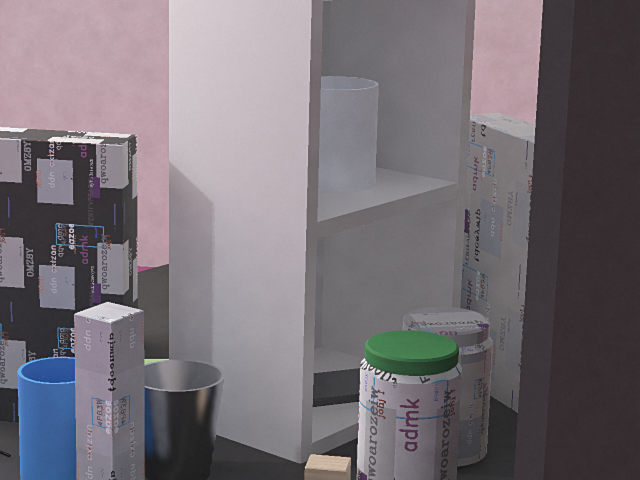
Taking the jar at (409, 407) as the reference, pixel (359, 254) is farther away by 0.37 metres.
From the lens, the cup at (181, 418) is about 1.38 metres away.
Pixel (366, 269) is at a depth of 1.68 metres.
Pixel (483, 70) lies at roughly 4.71 metres from the camera.
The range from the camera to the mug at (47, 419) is 1.36 metres.
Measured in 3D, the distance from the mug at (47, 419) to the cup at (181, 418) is 0.11 metres.
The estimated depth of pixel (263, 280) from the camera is 1.45 metres.
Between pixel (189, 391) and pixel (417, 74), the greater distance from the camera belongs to pixel (417, 74).
